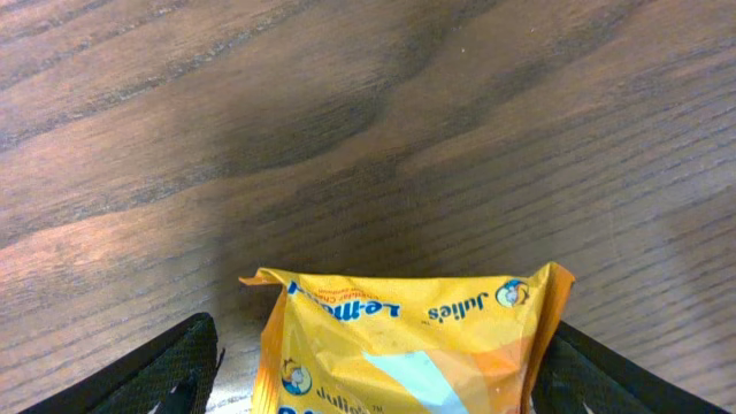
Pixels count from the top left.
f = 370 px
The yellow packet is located 17 mm from the end effector's fingertips.
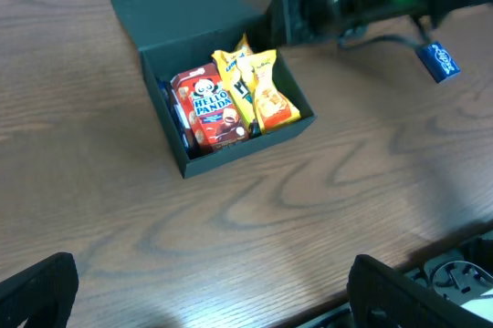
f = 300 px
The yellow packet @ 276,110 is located 372 mm from the end effector's fingertips.
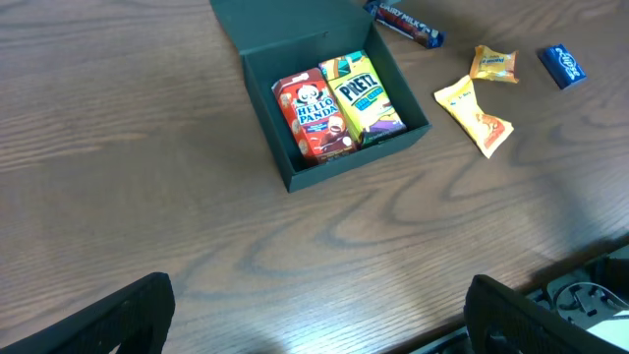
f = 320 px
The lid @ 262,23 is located 445 mm from the end effector's fingertips.
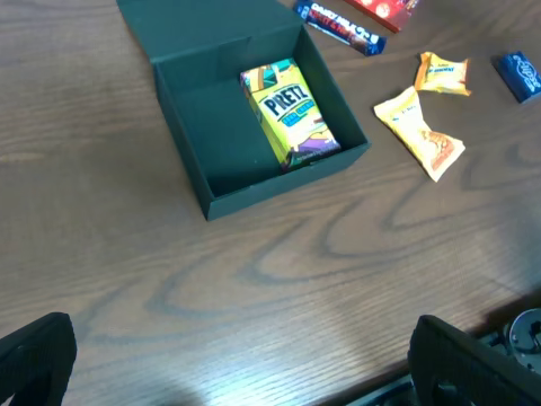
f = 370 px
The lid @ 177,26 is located 445 mm from the end effector's fingertips.
